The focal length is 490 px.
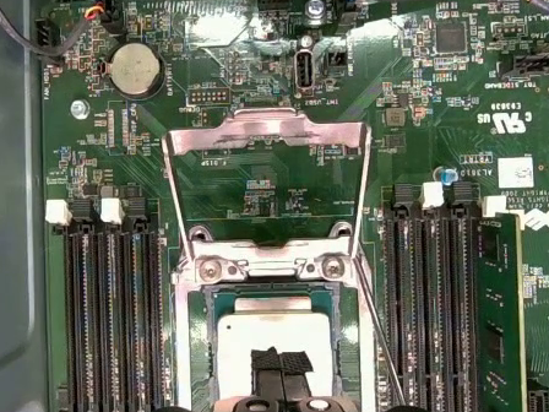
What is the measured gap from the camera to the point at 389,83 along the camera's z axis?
18.8cm

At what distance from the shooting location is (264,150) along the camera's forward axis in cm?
18.9

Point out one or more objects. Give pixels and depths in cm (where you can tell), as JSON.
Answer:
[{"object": "cpu cover", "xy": [262, 130]}, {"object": "green module", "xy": [501, 336], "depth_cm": 16.8}]

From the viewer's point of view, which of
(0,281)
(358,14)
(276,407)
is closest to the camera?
(276,407)

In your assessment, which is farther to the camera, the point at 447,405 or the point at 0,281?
the point at 447,405

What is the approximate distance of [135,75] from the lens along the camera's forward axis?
18.2cm

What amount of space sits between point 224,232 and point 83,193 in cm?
5.8

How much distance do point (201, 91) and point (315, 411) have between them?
125mm

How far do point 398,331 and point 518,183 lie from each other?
0.239ft

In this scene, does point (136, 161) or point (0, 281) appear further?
point (136, 161)

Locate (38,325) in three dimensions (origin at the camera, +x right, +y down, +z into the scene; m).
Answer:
(-0.092, 0.047, 0.186)

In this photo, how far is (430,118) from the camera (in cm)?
18.8

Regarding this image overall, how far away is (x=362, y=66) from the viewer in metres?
0.188

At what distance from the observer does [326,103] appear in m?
0.188

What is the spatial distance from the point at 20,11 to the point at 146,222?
9.5 centimetres

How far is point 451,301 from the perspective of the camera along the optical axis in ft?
0.613

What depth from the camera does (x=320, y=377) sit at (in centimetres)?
18.0

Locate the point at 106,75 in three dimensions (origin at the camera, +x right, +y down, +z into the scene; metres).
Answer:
(-0.067, -0.052, 0.188)
